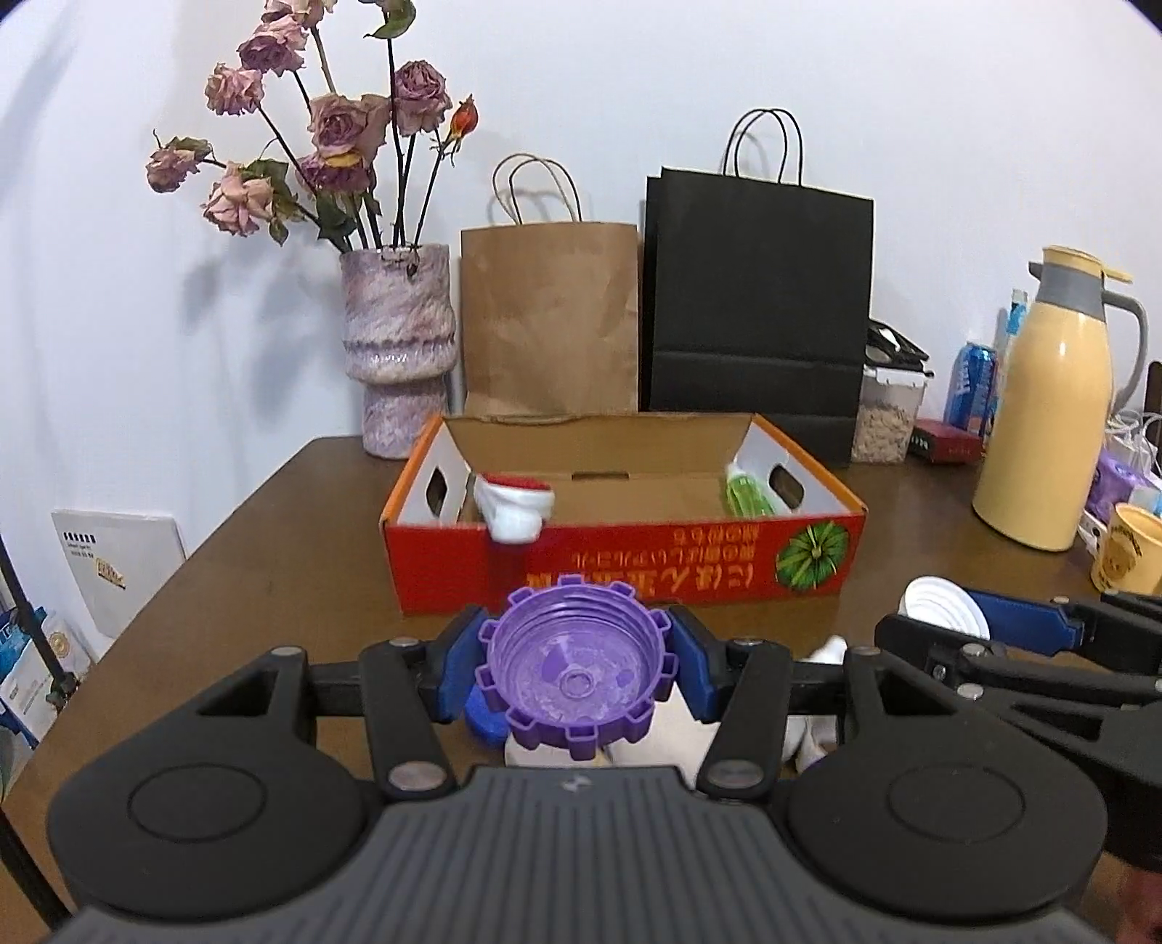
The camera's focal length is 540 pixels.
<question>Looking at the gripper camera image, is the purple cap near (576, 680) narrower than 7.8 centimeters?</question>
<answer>yes</answer>
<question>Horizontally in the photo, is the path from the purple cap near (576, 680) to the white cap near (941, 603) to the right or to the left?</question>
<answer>right</answer>
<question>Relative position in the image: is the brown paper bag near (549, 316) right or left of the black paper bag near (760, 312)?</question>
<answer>left</answer>
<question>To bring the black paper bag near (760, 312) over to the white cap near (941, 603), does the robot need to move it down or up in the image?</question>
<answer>down</answer>
